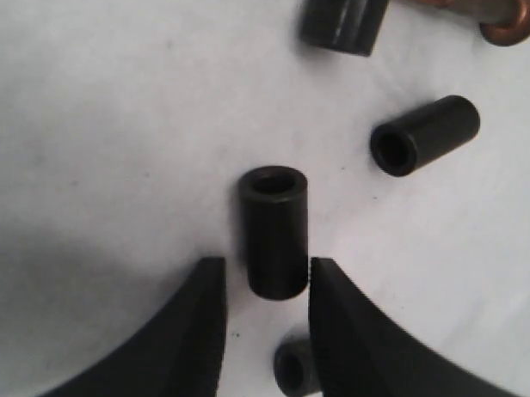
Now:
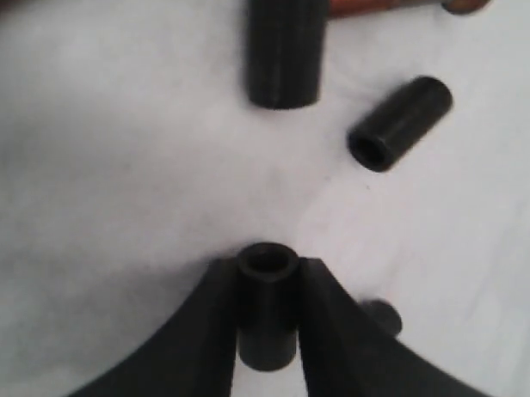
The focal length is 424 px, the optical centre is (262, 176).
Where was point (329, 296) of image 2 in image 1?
on the gripper
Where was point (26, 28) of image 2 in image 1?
out of view
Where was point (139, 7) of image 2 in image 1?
out of view
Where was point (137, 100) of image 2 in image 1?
out of view
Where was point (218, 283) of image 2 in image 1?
on the gripper
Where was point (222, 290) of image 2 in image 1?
on the gripper
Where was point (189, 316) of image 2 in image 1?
on the gripper
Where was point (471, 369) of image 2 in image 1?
out of view
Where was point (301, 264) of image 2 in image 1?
on the gripper
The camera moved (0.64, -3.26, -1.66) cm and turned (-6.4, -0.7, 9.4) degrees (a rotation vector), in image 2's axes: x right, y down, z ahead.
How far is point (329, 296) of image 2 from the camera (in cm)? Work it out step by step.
Match in image 1: it moves with the camera, so can't triangulate
Depth ≈ 9.2 cm
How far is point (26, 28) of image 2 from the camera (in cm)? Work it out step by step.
Match in image 1: out of view, so can't triangulate
Depth ≈ 7.5 cm
